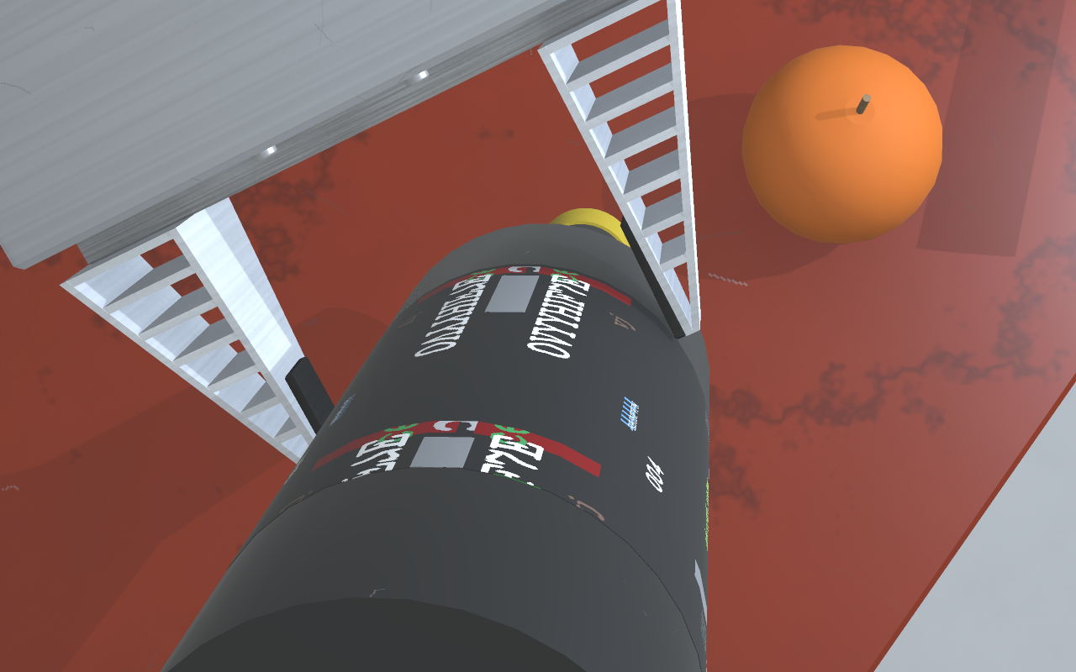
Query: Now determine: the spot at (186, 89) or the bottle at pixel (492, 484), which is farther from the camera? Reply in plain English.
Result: It would be the spot at (186, 89).
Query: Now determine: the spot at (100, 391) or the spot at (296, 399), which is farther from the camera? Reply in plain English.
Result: It would be the spot at (100, 391).
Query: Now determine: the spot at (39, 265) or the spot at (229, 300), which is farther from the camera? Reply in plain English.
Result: It would be the spot at (39, 265).
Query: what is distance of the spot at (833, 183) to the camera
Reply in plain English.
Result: Looks like 496 mm.
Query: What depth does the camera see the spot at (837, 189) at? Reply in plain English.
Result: Approximately 497 mm.
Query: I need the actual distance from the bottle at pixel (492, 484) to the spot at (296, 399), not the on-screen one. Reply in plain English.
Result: It's about 125 mm.
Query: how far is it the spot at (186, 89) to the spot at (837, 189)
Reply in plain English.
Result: It comes to 252 mm.
